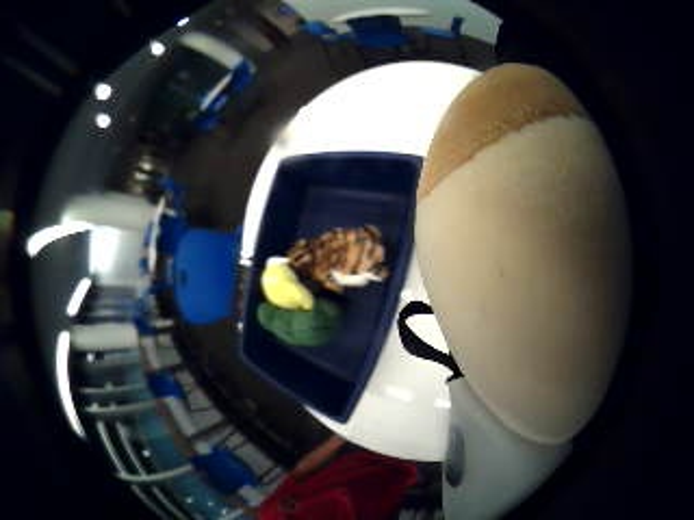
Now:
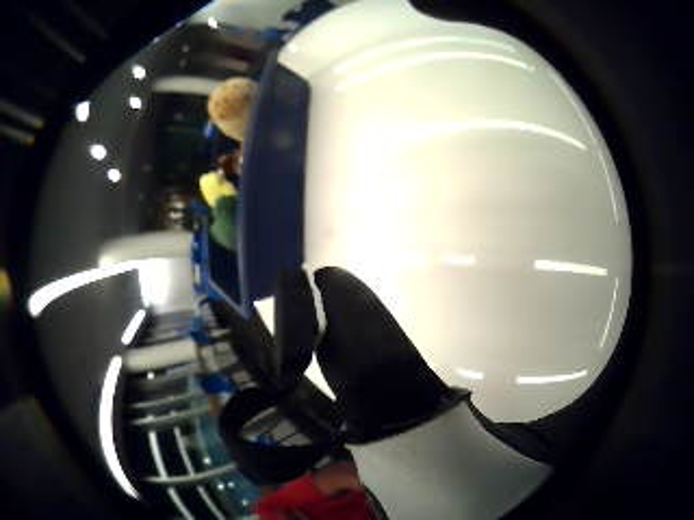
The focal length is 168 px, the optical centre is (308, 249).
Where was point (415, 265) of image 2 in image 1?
[428, 383]
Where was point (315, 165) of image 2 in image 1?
hidden
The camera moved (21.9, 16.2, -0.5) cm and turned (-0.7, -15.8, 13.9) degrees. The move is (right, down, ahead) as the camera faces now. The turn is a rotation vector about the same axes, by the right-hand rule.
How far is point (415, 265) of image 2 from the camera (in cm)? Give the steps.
Match in image 1: (428, 383)
Lens distortion: too large to triangulate
Estimated depth ~ 14.0 cm
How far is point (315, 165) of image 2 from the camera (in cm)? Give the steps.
Match in image 1: hidden, so can't triangulate
Estimated depth ~ 21.7 cm
